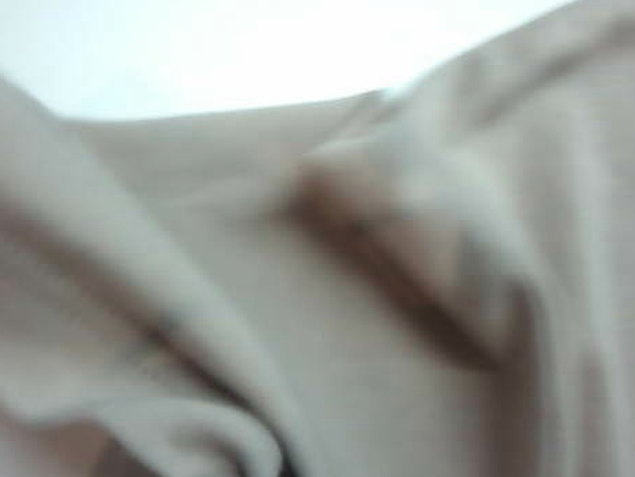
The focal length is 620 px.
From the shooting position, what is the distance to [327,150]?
15.6 centimetres

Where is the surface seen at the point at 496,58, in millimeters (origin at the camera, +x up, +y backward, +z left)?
(51, -179, -51)

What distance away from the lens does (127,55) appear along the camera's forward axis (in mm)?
157

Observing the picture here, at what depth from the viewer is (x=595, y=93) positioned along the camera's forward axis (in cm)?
19.9

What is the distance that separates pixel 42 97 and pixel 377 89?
0.086m

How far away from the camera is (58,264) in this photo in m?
0.138

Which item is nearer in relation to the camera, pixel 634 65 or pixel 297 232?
pixel 297 232

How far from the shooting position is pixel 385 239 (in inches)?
6.28

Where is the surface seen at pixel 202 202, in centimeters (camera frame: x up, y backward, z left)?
(0.9, -15.3, 2.8)

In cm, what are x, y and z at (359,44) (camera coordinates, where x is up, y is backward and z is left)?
(5.3, -17.4, -1.2)

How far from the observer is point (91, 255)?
0.139 m

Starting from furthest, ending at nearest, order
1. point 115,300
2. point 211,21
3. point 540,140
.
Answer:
point 540,140
point 211,21
point 115,300

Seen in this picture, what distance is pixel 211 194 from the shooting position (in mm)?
154

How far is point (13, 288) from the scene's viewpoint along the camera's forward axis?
136 millimetres

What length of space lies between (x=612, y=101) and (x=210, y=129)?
0.425 feet

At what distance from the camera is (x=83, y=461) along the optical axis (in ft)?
0.446

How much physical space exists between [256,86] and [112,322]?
7.1 centimetres

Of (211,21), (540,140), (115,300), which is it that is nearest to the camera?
(115,300)

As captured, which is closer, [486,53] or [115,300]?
[115,300]

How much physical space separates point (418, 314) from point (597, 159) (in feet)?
0.269

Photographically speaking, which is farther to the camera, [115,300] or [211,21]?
[211,21]
